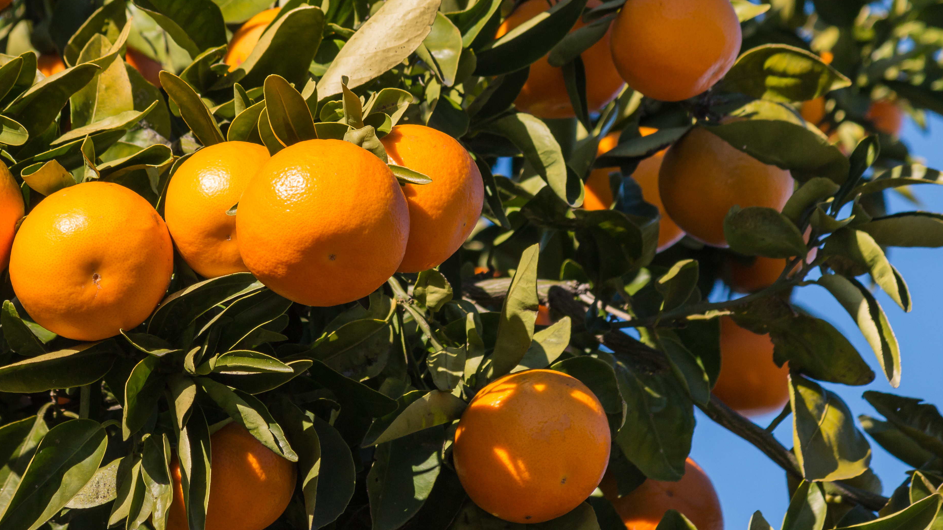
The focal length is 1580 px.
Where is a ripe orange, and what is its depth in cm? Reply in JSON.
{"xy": [322, 223], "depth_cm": 62.5}
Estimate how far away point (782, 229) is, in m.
0.830
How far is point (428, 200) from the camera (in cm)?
68.8
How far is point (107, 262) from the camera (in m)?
0.650
